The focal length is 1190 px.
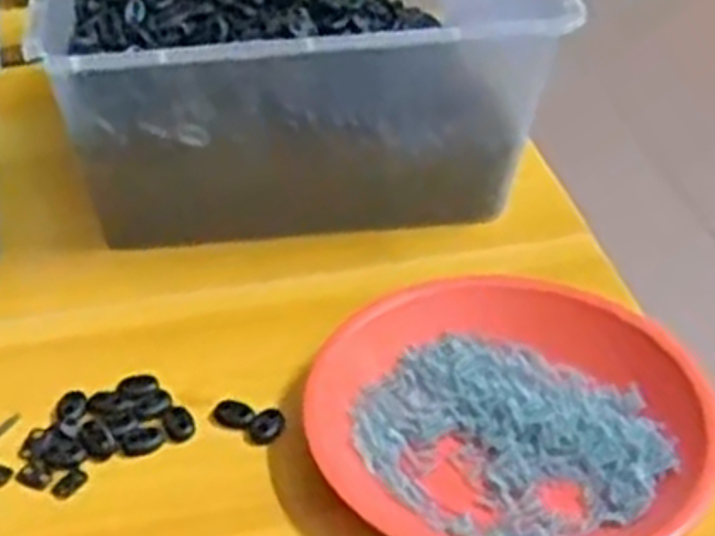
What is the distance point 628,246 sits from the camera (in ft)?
5.092

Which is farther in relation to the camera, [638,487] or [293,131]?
[293,131]

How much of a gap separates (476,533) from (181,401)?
16.8 cm

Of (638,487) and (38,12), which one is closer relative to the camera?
(638,487)

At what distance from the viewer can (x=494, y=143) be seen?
0.706m

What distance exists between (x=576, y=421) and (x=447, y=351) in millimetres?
79

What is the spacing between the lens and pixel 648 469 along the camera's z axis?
572mm

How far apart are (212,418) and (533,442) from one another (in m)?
0.161

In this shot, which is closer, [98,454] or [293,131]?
[98,454]

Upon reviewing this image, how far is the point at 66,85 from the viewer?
0.648m

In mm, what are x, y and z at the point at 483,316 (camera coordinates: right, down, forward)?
(67, 26, 645)

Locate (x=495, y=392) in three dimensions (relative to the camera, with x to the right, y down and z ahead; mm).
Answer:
(70, 63, 610)

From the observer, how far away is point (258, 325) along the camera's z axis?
666mm

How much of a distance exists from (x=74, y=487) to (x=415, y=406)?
175 mm

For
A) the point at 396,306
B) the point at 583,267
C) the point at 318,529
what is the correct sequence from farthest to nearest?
the point at 583,267
the point at 396,306
the point at 318,529

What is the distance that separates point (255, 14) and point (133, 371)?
25.8 cm

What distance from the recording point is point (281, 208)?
74.6 centimetres

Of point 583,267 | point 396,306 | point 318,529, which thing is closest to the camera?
point 318,529

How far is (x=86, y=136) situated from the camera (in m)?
0.664

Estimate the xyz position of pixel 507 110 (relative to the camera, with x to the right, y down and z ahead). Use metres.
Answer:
(0.085, -0.089, 0.691)

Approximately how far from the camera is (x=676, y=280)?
1519 millimetres

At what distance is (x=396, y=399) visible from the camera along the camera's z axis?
2.014 feet
